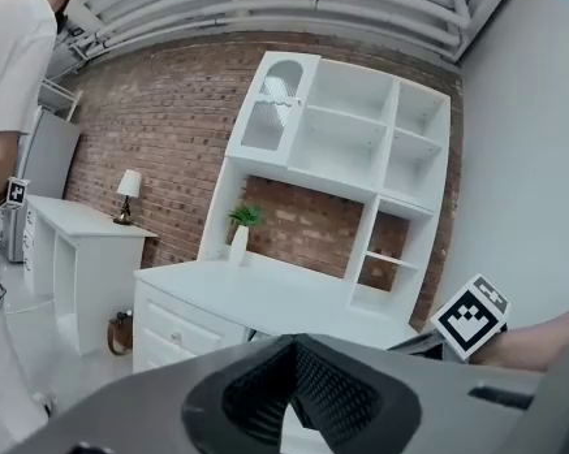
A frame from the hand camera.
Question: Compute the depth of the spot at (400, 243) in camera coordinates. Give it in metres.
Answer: 1.037 m

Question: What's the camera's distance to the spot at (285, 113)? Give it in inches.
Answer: 33.2 in

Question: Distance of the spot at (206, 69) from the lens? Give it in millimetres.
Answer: 1311 mm

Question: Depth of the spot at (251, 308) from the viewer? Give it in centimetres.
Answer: 55.2 cm

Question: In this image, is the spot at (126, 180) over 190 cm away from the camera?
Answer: no

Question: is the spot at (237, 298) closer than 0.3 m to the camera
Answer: no

